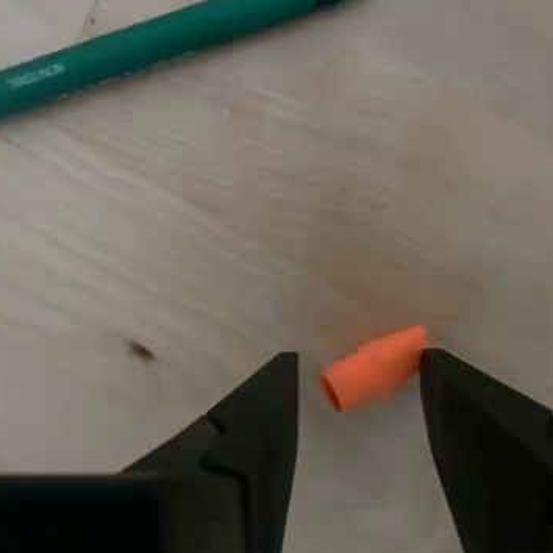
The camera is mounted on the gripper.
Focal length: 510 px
Input: If you covered the half of the photo that doesn't show the eraser, which half would stay visible, left or right?
Output: right
Input: Which way must the camera pan, left or right, for the eraser to arrive at the middle of the frame?
Output: right
